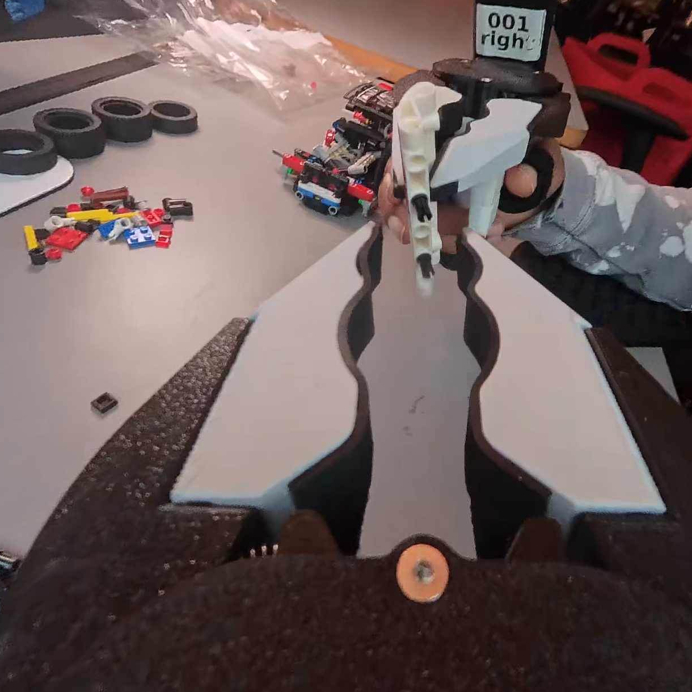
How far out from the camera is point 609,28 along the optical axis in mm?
3885

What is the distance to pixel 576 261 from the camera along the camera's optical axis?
1.171ft

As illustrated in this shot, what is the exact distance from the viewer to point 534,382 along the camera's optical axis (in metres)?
0.08

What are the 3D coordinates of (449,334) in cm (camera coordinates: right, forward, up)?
(7.7, 32.1, 1.0)

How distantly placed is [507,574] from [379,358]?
0.24 m

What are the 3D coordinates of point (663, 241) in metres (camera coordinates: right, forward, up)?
(0.250, 0.314, 0.082)

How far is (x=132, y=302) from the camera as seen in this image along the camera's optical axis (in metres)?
0.30

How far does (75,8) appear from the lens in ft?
1.68

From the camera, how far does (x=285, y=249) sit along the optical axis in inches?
13.95

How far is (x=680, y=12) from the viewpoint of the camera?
352.5cm

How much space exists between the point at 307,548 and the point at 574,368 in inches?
2.10

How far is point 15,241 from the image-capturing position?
0.31m

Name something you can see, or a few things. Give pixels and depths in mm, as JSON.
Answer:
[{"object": "beam", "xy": [414, 170], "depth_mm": 136}, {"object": "partly built model car", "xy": [336, 164], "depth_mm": 397}, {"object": "grey table", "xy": [54, 353], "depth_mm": 267}, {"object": "plastic bag", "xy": [230, 29], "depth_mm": 532}]
